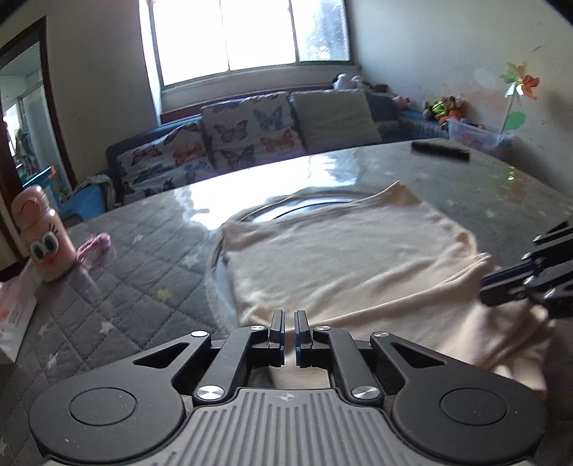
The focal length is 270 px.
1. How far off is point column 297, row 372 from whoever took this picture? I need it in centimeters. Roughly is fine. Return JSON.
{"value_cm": 16}
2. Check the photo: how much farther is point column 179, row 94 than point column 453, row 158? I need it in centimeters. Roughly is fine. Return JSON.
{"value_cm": 144}
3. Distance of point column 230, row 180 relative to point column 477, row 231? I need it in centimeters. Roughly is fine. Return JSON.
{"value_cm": 46}
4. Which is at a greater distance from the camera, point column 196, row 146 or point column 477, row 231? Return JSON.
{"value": "point column 196, row 146"}
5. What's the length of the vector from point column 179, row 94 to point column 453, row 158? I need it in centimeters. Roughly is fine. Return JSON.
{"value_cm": 235}
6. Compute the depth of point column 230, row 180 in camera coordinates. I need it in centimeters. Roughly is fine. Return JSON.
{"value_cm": 52}
